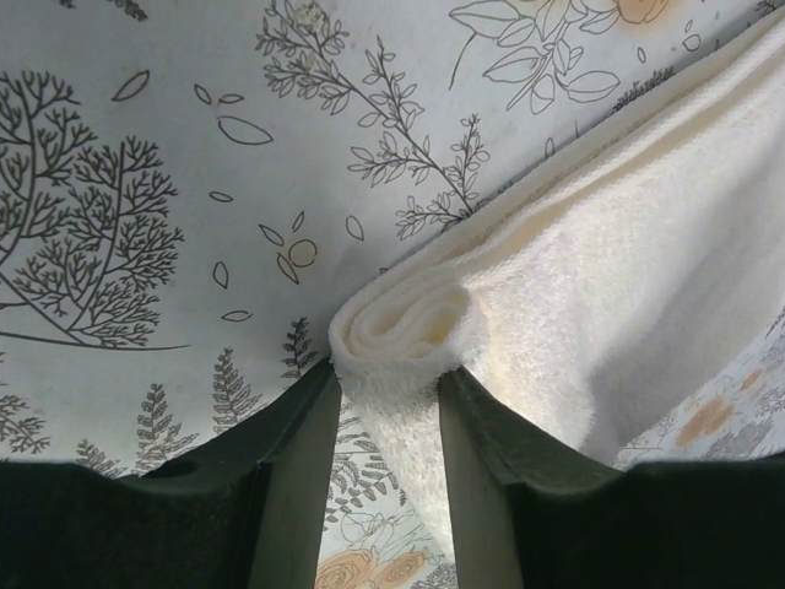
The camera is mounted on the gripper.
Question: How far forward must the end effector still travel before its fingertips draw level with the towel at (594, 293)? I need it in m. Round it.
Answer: 0.04 m

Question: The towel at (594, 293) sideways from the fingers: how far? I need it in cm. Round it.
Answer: 7 cm right

